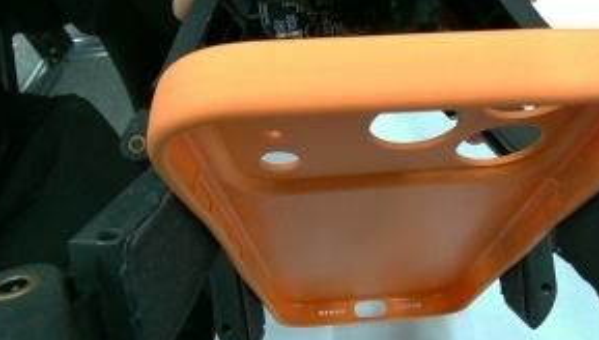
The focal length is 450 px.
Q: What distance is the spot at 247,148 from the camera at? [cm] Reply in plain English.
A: Looking through the camera, the spot at 247,148 is about 6.8 centimetres away.
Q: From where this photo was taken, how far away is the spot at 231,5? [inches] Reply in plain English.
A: Along the camera's viewing axis, the spot at 231,5 is 5.0 inches out.
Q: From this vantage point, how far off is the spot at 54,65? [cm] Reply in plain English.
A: The estimated depth of the spot at 54,65 from the camera is 145.0 centimetres.
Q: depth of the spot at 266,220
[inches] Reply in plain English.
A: The spot at 266,220 sits 3.5 inches from the camera.
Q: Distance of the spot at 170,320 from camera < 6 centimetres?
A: No.
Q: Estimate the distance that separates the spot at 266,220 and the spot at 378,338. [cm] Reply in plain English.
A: Between the spot at 266,220 and the spot at 378,338, the distance is 13.4 centimetres.
